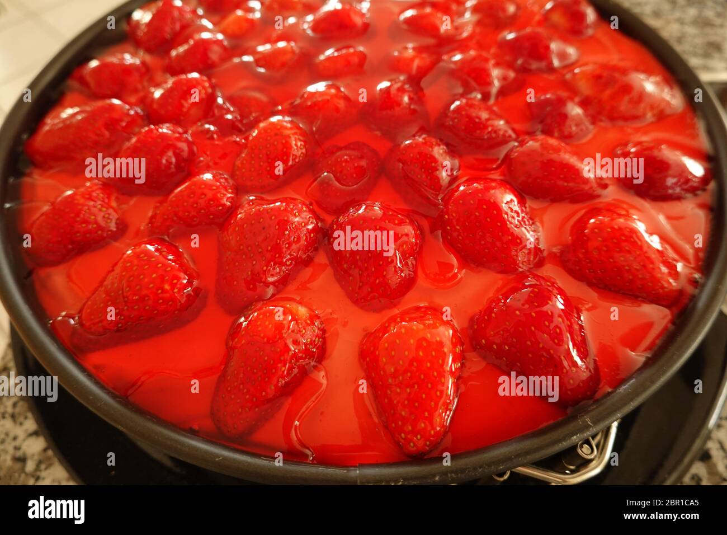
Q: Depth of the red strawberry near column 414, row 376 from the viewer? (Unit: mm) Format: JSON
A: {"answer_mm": 218}
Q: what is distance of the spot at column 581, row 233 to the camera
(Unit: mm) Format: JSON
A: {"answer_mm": 248}
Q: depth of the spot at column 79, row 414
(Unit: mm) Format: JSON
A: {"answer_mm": 258}
